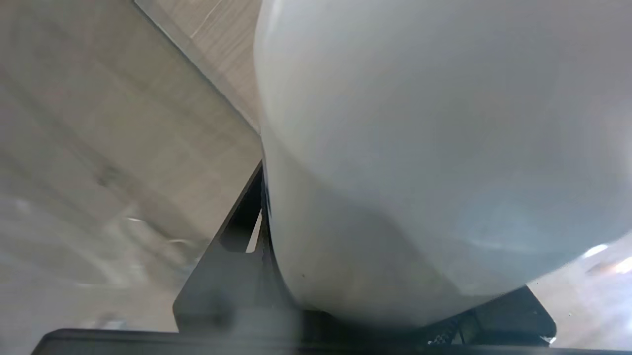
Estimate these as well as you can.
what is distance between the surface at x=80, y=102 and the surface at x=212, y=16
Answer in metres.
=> 0.507 m
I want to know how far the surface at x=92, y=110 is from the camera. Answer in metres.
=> 0.853 m
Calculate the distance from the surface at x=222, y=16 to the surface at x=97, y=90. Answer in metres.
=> 0.436 m
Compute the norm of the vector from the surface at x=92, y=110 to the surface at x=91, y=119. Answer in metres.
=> 0.036 m
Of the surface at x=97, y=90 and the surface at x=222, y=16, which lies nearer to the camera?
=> the surface at x=222, y=16
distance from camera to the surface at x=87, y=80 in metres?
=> 0.770 m
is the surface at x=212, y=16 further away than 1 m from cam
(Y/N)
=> N
